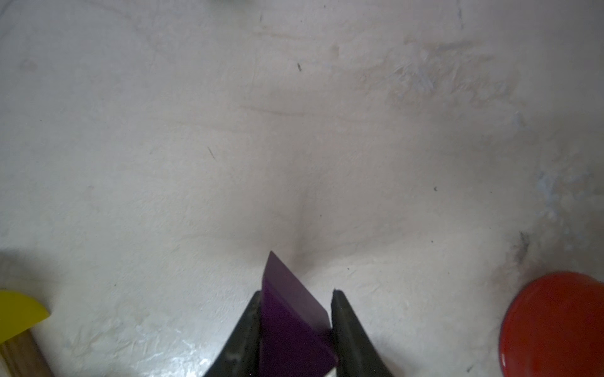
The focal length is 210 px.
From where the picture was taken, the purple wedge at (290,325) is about 0.08 meters away.
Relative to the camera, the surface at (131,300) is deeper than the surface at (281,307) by 0.05 meters.
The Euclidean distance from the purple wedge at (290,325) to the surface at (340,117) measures 0.11 meters.
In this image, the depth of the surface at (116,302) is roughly 0.12 meters.
